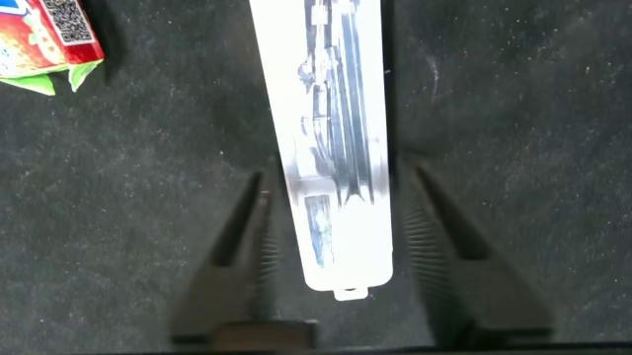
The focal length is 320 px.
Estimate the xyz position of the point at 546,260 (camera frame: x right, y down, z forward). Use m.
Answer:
(0.097, 0.035, 0.130)

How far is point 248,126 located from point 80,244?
0.091 metres

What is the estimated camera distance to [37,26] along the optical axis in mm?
78

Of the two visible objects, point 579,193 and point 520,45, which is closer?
point 520,45

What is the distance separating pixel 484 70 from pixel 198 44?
0.282 feet

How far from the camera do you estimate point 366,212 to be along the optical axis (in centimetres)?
10.7

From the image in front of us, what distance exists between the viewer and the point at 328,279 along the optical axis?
0.386 feet

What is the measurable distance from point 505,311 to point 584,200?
0.278 ft

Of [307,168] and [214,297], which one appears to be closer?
[214,297]

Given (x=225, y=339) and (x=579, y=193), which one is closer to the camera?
(x=225, y=339)

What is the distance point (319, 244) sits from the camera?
0.112 meters

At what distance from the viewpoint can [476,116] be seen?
10.2 cm

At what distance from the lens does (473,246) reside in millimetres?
75

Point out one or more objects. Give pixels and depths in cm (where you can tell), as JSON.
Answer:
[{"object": "red candy stick pack", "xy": [44, 39], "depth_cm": 8.0}, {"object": "clear cutlery box", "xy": [336, 138]}]

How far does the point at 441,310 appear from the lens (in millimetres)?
74

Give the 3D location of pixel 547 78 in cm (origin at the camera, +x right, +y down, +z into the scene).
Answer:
(7.3, -3.0, 9.6)

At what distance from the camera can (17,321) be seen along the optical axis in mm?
157

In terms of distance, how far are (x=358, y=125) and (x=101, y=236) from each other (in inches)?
4.41
